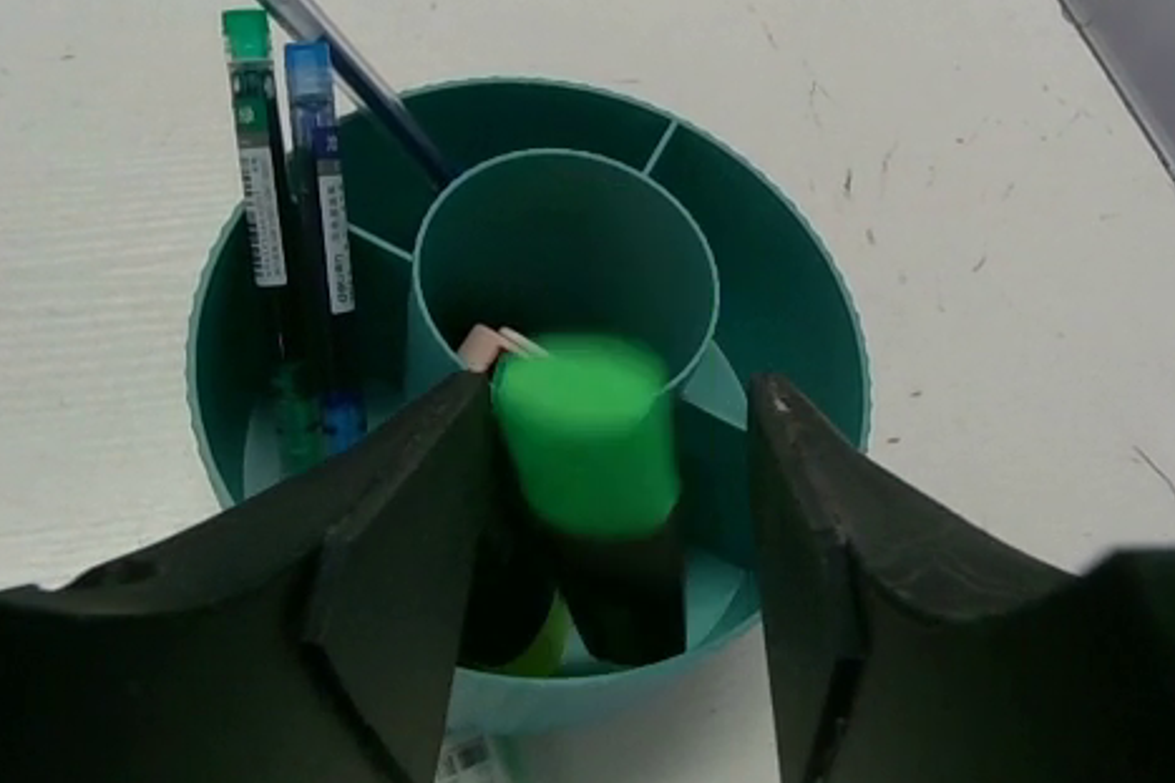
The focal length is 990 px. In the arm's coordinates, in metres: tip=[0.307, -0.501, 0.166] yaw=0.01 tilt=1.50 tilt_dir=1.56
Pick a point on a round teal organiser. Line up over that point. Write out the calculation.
Round teal organiser: at (600, 215)
Spot straight below the gripper: (476, 647)
Gap right in the image ≈ 0.007 m
Gap up in the image ≈ 0.071 m
Image right, in the arm's axes = (cos(yaw), sin(yaw)) = (cos(0.01), sin(0.01)) = (1.000, 0.010)
Image up, in the arm's axes = (-sin(yaw), cos(yaw)) = (-0.010, 1.000)
Move = gap right × image right + gap up × image up = 0.007 × (1.000, 0.010) + 0.071 × (-0.010, 1.000) = (0.006, 0.071) m
New position = tip + move = (0.307, -0.501) + (0.006, 0.071) = (0.313, -0.430) m
Distance to move = √(0.006² + 0.071²) = 0.071 m
Lined up before the move (within 0.02 m)? 0.071 ≥ 0.02, so no
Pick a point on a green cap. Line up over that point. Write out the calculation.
Green cap: at (247, 33)
Spot straight below the gripper: (476, 647)
Gap right in the image ≈ -0.074 m
Gap up in the image ≈ 0.086 m
Image right, in the arm's axes = (cos(yaw), sin(yaw)) = (cos(0.01), sin(0.01)) = (1.000, 0.010)
Image up, in the arm's axes = (-sin(yaw), cos(yaw)) = (-0.010, 1.000)
Move = gap right × image right + gap up × image up = -0.074 × (1.000, 0.010) + 0.086 × (-0.010, 1.000) = (-0.075, 0.085) m
New position = tip + move = (0.307, -0.501) + (-0.075, 0.085) = (0.232, -0.416) m
Distance to move = √((-0.075)² + 0.085²) = 0.113 m
Lined up before the move (within 0.02 m)? 0.113 ≥ 0.02, so no
